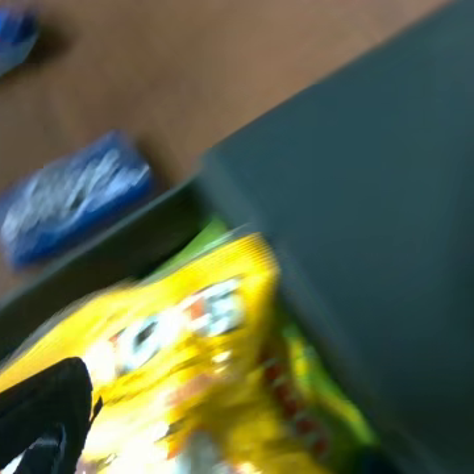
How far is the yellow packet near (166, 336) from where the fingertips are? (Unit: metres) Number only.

0.068

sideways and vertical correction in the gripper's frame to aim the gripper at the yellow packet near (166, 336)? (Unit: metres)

left 0.044, then down 0.022

